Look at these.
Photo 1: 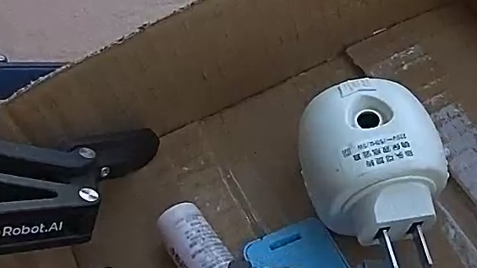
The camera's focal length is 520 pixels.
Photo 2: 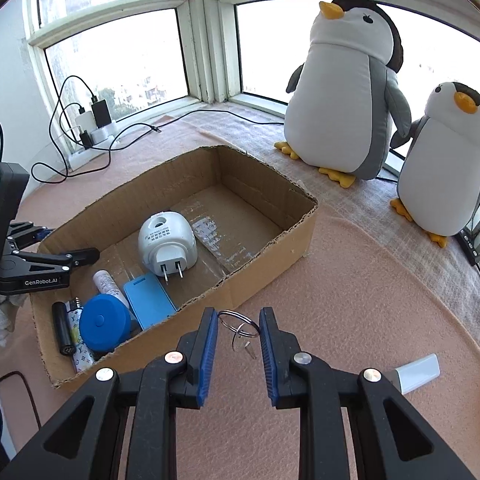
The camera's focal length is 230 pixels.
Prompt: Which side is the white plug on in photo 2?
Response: left

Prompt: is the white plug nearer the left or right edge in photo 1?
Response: right

